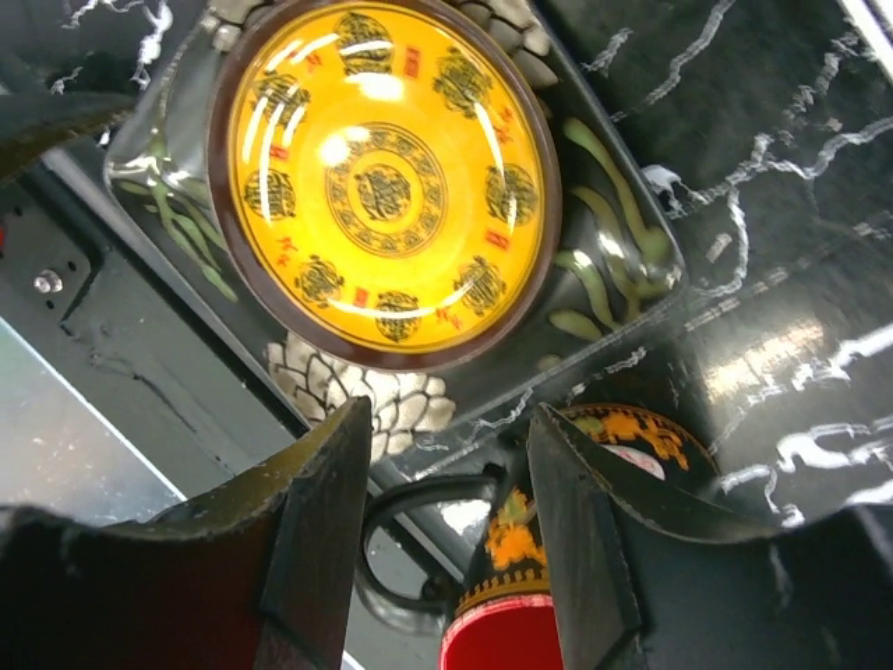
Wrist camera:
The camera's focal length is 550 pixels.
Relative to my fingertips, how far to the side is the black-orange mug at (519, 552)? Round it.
1 in to the right
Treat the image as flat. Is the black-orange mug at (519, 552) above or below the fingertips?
below
